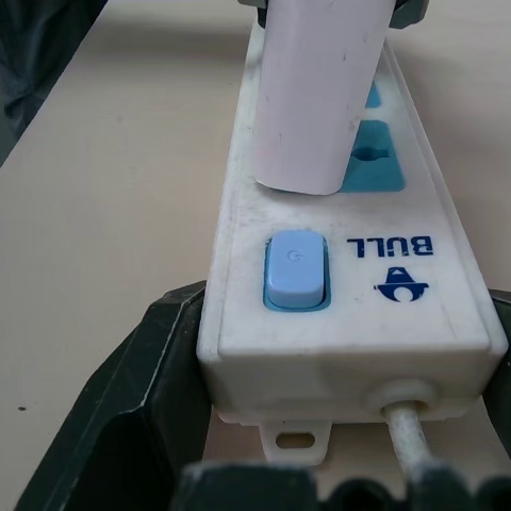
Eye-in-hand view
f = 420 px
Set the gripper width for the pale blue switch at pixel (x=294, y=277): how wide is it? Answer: around 1.1 centimetres
